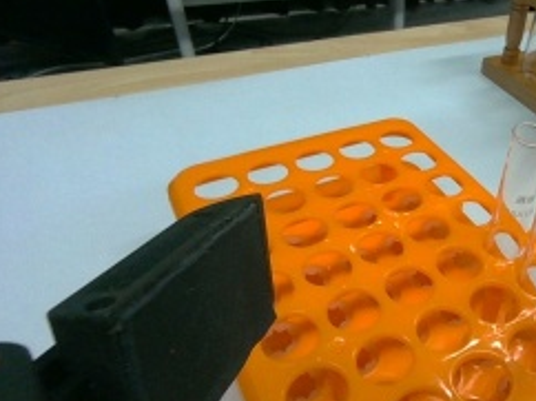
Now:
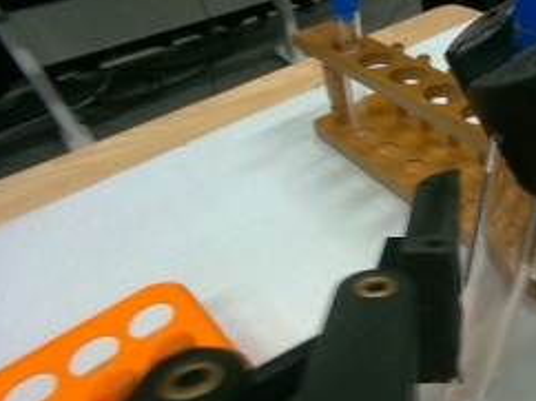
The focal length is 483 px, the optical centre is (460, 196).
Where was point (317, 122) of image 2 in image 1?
[486, 60]
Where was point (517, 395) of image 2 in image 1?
out of view
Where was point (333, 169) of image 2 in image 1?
[497, 98]
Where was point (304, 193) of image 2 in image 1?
[474, 109]
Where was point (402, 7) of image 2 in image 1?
hidden
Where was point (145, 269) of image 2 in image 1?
hidden
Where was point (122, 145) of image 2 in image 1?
[307, 50]
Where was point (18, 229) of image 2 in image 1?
[242, 84]
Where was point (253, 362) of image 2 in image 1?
hidden
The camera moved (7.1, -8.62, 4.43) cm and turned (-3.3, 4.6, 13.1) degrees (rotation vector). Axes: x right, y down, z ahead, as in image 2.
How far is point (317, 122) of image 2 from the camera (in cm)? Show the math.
In image 1: (486, 60)
Lens distortion: small
Without the rotation = (486, 60) rotated by (3.3, -4.6, -13.1) degrees = (412, 31)
Parallax in x = 412 - 317 = 95 px
Pixels from centre = 412 - 460 = -48 px
Depth = (focal length · move right - pixels from centre · move ahead) / parallax = (483 · 7.1 - (-48) · 4.43) / 95 = (3429.3 - (-212.64)) / 95 = 3641.94 / 95 = 38.3 cm
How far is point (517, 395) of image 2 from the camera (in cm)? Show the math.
In image 1: out of view, so can't triangulate
Estimated depth ≈ 22.6 cm
